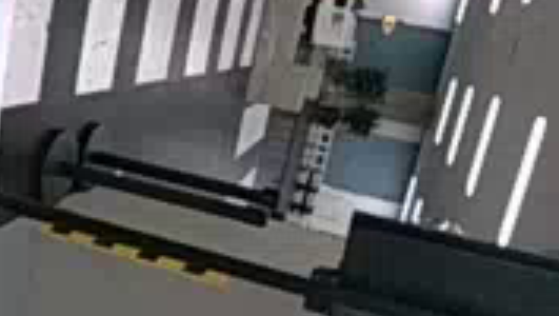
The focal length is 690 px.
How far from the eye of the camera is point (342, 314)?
1859mm

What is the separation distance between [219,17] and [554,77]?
3.278m

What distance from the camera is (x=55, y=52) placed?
8.090 feet

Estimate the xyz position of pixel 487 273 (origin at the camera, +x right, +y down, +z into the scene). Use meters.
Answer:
(0.501, 0.287, 1.804)

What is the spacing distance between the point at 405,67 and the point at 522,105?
5793 mm

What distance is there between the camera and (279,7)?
7.267 meters

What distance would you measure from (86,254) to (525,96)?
5.758m

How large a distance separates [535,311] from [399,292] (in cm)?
31.5

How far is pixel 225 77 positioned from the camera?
5.727 meters

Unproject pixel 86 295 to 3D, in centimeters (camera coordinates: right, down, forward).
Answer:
(-78.4, 56.1, 268.5)

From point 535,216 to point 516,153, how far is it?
1240 mm

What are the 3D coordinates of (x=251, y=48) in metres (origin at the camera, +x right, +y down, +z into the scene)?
(-0.295, -1.027, 6.516)

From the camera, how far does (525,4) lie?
8.424 metres

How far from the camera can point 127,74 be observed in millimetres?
3304

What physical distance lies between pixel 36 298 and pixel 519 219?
15.390 ft

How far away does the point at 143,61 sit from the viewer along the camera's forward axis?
3512mm

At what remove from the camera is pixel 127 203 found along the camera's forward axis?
9.583 ft

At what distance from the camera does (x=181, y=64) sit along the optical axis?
421.4cm
